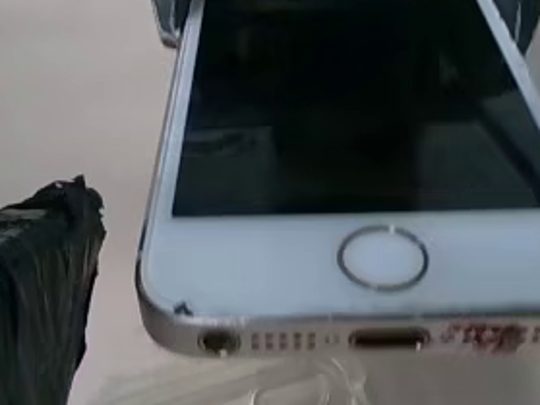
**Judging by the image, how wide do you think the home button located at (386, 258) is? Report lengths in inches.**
about 0.4in

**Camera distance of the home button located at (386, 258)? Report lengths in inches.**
about 3.8in

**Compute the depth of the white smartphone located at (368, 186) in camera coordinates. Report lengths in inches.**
about 4.2in

